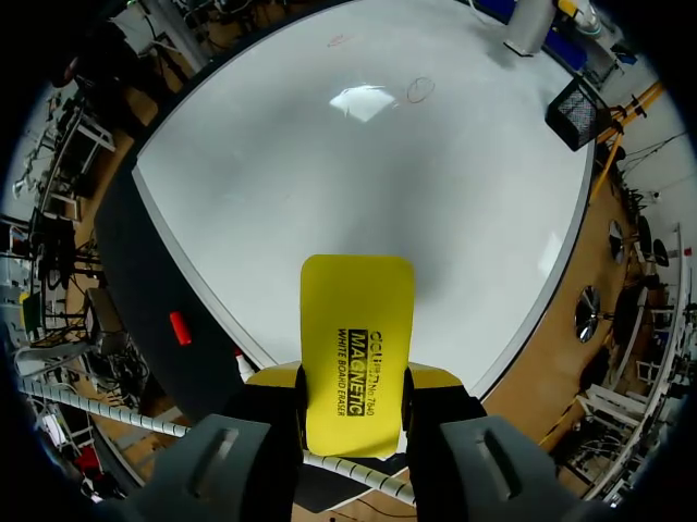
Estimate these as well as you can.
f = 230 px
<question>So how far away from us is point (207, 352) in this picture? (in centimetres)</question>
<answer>20.0</answer>
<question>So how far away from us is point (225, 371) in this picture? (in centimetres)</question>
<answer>19.7</answer>
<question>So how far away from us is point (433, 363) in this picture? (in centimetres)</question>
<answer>18.4</answer>
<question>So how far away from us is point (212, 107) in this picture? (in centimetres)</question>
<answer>22.4</answer>
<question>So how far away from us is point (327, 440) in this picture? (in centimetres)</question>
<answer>8.4</answer>
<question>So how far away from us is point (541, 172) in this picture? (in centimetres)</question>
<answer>19.4</answer>
